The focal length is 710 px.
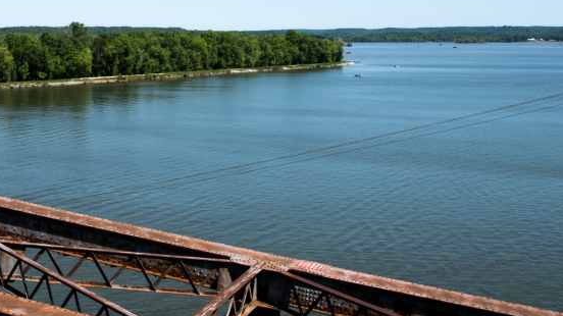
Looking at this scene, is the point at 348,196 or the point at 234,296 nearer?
the point at 234,296

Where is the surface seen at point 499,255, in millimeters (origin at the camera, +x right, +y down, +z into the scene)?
(8422, 3755, 30732)

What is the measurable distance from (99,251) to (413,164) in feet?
136

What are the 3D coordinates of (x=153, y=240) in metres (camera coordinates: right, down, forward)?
(-1.75, 1.12, 9.64)

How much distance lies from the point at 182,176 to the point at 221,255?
33.6 meters

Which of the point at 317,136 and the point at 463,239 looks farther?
the point at 317,136

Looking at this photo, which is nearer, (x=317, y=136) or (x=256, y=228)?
(x=256, y=228)

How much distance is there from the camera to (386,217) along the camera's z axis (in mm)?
35481

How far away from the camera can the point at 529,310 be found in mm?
8632

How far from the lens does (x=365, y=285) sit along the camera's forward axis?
351 inches

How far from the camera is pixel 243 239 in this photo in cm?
3062

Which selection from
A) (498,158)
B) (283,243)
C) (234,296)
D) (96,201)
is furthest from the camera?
(498,158)

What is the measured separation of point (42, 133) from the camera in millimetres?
59740

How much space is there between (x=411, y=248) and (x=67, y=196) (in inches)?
693

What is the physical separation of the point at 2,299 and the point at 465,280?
23.0m

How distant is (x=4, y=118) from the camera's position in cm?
6827

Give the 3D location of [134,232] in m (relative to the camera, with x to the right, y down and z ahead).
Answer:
(-2.05, 1.04, 9.78)

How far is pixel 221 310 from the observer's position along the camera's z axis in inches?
764

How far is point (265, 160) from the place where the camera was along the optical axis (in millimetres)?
49685

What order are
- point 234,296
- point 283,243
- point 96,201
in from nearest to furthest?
1. point 234,296
2. point 283,243
3. point 96,201

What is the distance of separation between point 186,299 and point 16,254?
1613 cm

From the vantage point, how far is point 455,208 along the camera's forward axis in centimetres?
3801

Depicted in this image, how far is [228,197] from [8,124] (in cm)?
3473
